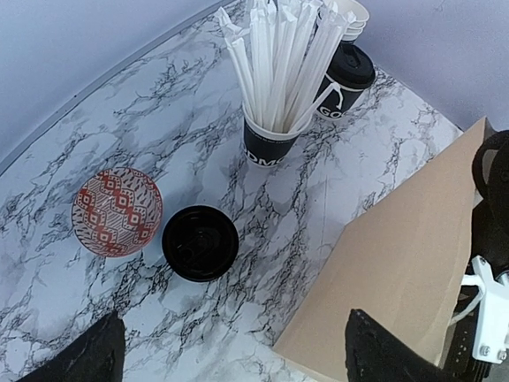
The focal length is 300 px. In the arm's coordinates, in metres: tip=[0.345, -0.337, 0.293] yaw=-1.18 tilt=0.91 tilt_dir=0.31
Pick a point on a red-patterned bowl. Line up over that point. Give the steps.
Red-patterned bowl: at (117, 210)
Going straight down, the gripper lands at: (213, 322)
Gap right in the image ~ -0.134 m
Gap up in the image ~ 0.143 m
Image right, in the arm's axes = (cos(yaw), sin(yaw)) = (cos(-1.18), sin(-1.18)) = (0.381, -0.925)
Image up, in the arm's axes = (-sin(yaw), cos(yaw)) = (0.925, 0.381)
Move = gap right * image right + gap up * image up = -0.134 * (0.381, -0.925) + 0.143 * (0.925, 0.381) = (0.081, 0.178) m
New position = tip + move = (0.345, -0.337) + (0.081, 0.178) = (0.426, -0.159) m
Length of the move = sqrt(0.081**2 + 0.178**2) = 0.196 m
Lined up before moving (within 0.02 m)? 0.196 >= 0.02, so no
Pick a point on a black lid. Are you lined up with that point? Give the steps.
Black lid: at (201, 242)
Going straight down, the gripper lands at: (213, 322)
Gap right in the image ~ -0.017 m
Gap up in the image ~ 0.096 m
Image right, in the arm's axes = (cos(yaw), sin(yaw)) = (cos(-1.18), sin(-1.18)) = (0.381, -0.925)
Image up, in the arm's axes = (-sin(yaw), cos(yaw)) = (0.925, 0.381)
Move = gap right * image right + gap up * image up = -0.017 * (0.381, -0.925) + 0.096 * (0.925, 0.381) = (0.082, 0.052) m
New position = tip + move = (0.345, -0.337) + (0.082, 0.052) = (0.427, -0.285) m
Length of the move = sqrt(0.082**2 + 0.052**2) = 0.097 m
Lined up (within 0.02 m)? 0.097 >= 0.02, so no
